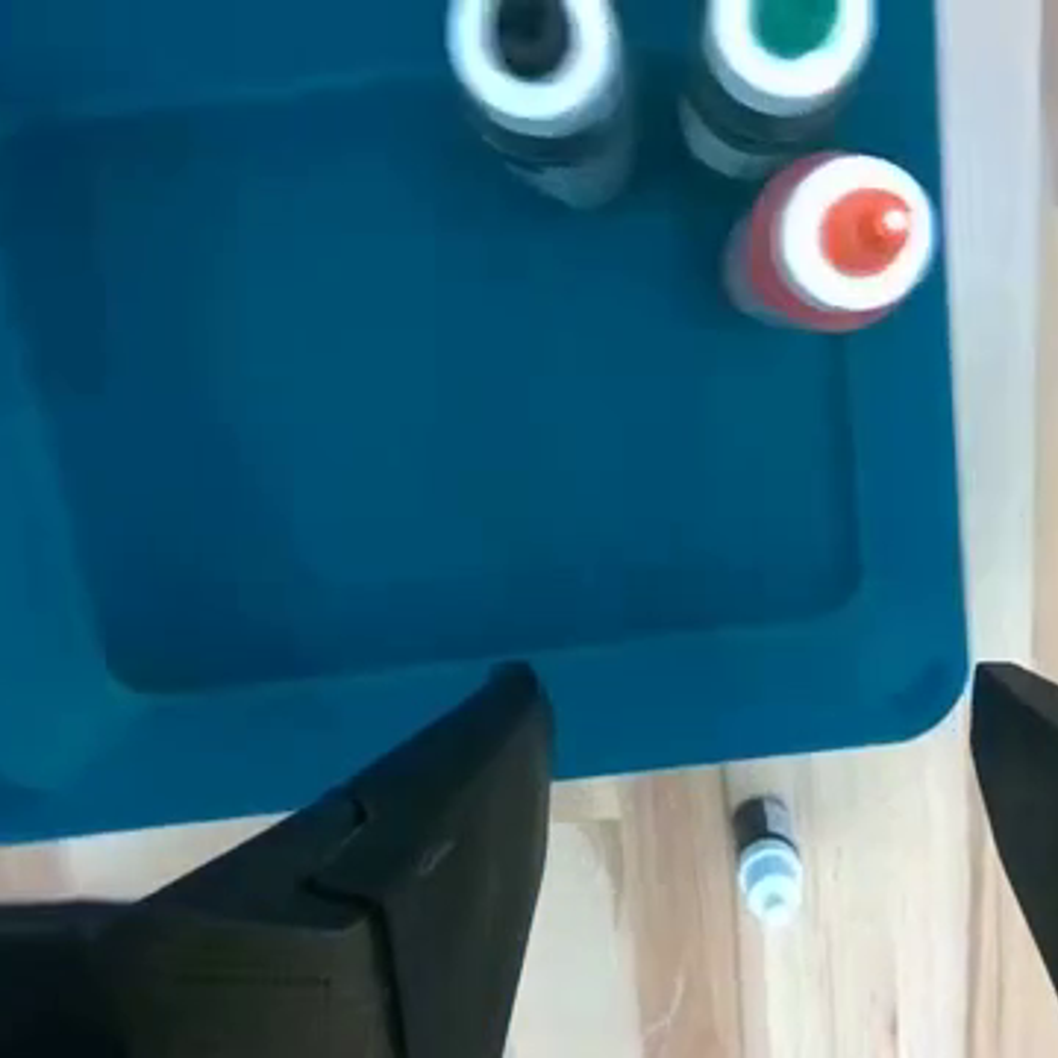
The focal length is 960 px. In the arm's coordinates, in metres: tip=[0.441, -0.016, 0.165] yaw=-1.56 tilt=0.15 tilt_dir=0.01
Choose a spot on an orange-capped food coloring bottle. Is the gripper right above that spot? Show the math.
Orange-capped food coloring bottle: pixel (836, 233)
Where the gripper would land: (709, 473)
Gap right in the picture ≈ 0.019 m
Gap up in the picture ≈ 0.058 m
Picture right, in the arm's axes = (cos(yaw), sin(yaw)) = (cos(-1.56), sin(-1.56)) = (0.011, -1.000)
Picture up, in the arm's axes = (-sin(yaw), cos(yaw)) = (1.000, 0.011)
Move = gap right × picture right + gap up × picture up = 0.019 × (0.011, -1.000) + 0.058 × (1.000, 0.011) = (0.058, -0.018) m
New position = tip + move = (0.441, -0.016) + (0.058, -0.018) = (0.499, -0.034) m
Length of the move = √(0.058² + (-0.018)²) = 0.061 m
Lined up (within 0.02 m)? 0.061 ≥ 0.02, so no
